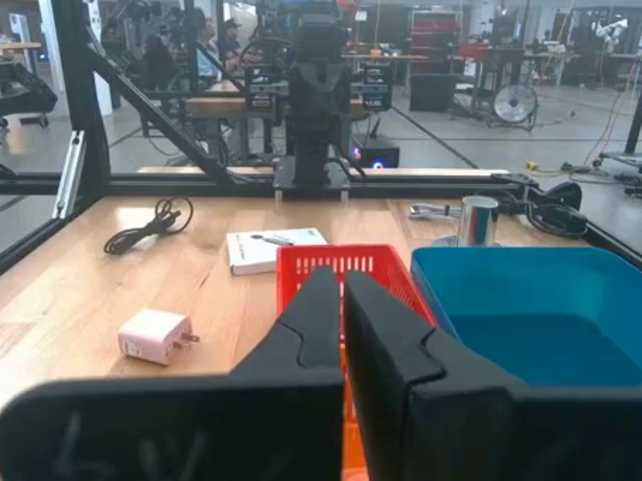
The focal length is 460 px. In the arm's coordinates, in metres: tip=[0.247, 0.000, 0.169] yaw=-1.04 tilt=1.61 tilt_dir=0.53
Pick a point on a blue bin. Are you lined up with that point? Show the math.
Blue bin: at (556, 310)
Where the gripper would land if lowered vertically: below the picture
Offset right in the picture: about 0.231 m
Offset up in the picture: about 0.292 m
Picture right, in the arm's axes = (cos(yaw), sin(yaw)) = (cos(-1.04), sin(-1.04)) = (0.506, -0.862)
Picture up, in the arm's axes = (-sin(yaw), cos(yaw)) = (0.862, 0.506)
Move = offset right * picture right + offset up * picture up = 0.231 * (0.506, -0.862) + 0.292 * (0.862, 0.506) = (0.369, -0.051) m
Goal = tip + move = (0.247, 0.000) + (0.369, -0.051) = (0.616, -0.051) m
Distance to move = sqrt(0.369^2 + (-0.051)^2) = 0.373 m
Lined up (within 0.02 m)? 0.373 >= 0.02, so no
